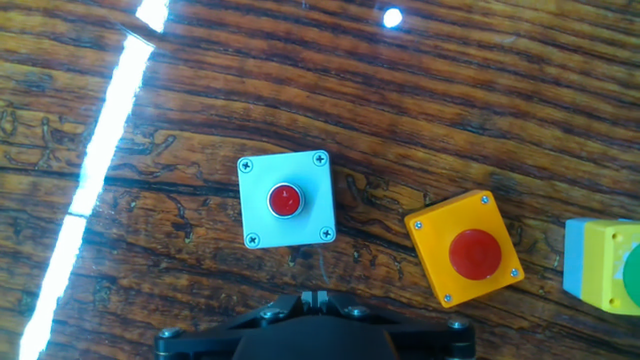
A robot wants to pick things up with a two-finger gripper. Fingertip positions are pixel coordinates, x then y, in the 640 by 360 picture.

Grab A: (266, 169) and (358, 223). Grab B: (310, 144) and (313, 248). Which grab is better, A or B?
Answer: B

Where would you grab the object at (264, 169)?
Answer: [[235, 203], [343, 193]]

